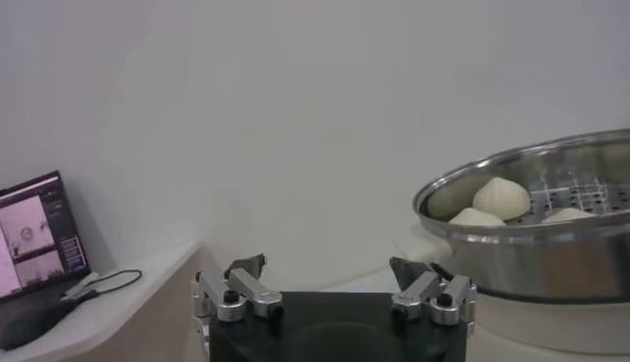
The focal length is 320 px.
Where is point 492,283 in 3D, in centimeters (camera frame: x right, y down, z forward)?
(17.0, 9.8, 31.0)

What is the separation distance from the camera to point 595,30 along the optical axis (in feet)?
2.06

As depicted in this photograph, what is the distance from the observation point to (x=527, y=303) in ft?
0.94

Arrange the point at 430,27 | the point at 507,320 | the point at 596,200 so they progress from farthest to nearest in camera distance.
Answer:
the point at 430,27
the point at 596,200
the point at 507,320

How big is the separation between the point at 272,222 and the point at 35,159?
569 millimetres

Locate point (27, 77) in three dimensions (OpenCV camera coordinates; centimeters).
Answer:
(-64.5, -23.4, 71.5)

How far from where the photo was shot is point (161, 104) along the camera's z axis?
0.71m

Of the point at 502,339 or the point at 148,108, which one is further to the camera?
the point at 148,108

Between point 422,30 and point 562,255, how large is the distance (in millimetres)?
538

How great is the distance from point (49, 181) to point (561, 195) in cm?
98.6

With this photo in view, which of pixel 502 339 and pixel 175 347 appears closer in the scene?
pixel 502 339

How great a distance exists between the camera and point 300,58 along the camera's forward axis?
0.68 metres

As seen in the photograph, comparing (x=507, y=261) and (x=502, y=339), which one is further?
(x=502, y=339)

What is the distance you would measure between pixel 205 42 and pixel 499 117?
2.100ft

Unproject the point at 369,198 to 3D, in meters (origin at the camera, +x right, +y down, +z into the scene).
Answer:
(0.118, 0.035, 0.722)

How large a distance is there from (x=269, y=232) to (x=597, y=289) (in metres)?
0.59

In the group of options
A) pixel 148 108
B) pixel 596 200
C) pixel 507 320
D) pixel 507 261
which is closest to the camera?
pixel 507 261

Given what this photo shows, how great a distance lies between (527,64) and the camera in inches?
25.53

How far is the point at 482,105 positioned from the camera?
67.0 cm

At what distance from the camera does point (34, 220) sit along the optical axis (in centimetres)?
73.0

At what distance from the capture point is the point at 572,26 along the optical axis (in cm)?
62.9

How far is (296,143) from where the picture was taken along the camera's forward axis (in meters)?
0.71

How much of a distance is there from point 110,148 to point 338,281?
607 millimetres
